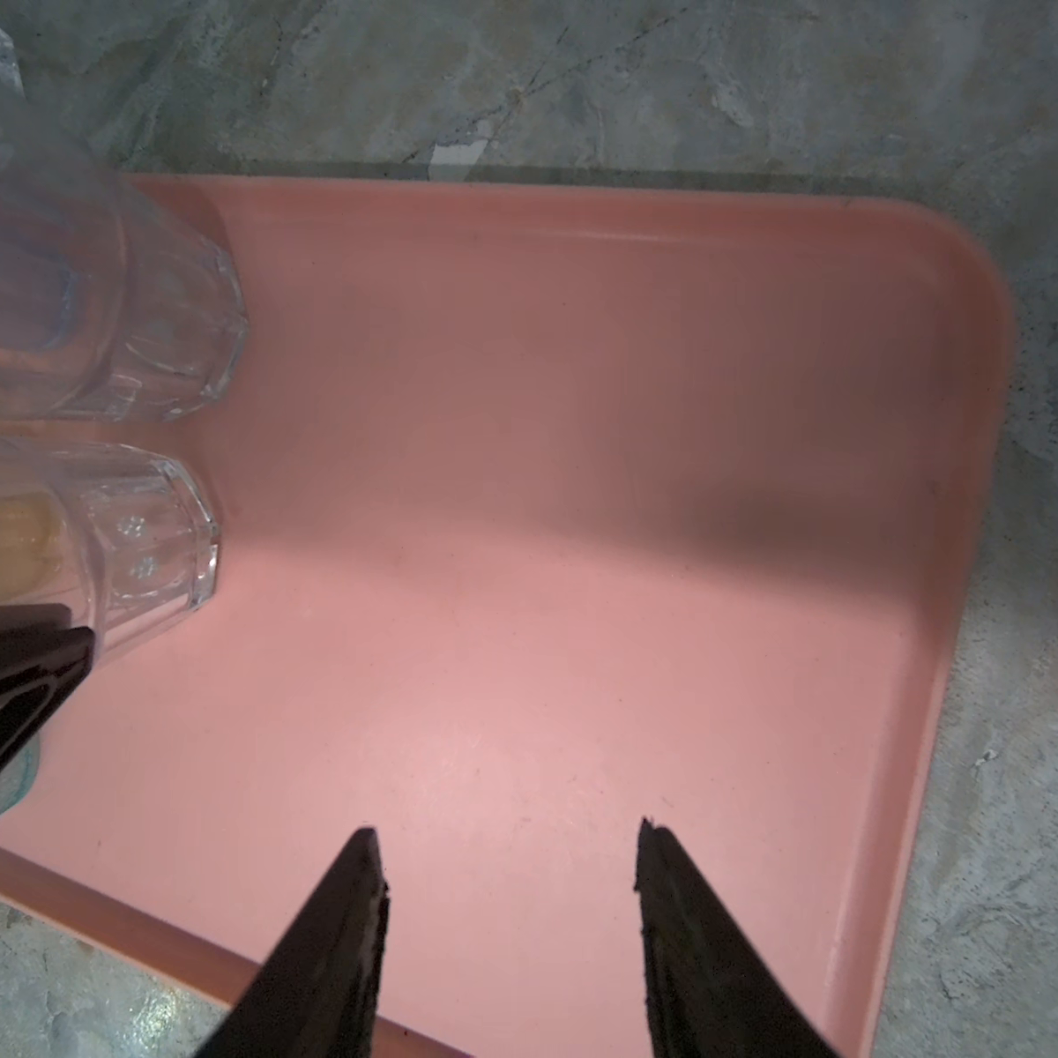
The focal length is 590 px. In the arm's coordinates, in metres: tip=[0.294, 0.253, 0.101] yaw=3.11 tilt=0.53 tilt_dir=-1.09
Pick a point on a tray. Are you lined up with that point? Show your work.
Tray: pixel (592, 453)
Spot straight below the gripper: (579, 695)
Gap right in the image ≈ 0.003 m
Gap up in the image ≈ 0.070 m
Image right, in the arm's axes = (cos(yaw), sin(yaw)) = (cos(3.11), sin(3.11)) = (-1.000, 0.032)
Image up, in the arm's axes = (-sin(yaw), cos(yaw)) = (-0.032, -1.000)
Move = gap right × image right + gap up × image up = 0.003 × (-1.000, 0.032) + 0.070 × (-0.032, -1.000) = (-0.005, -0.070) m
New position = tip + move = (0.294, 0.253) + (-0.005, -0.070) = (0.289, 0.183) m
Length of the move = √((-0.005)² + (-0.070)²) = 0.070 m
Lined up (within 0.02 m)? 0.070 ≥ 0.02, so no
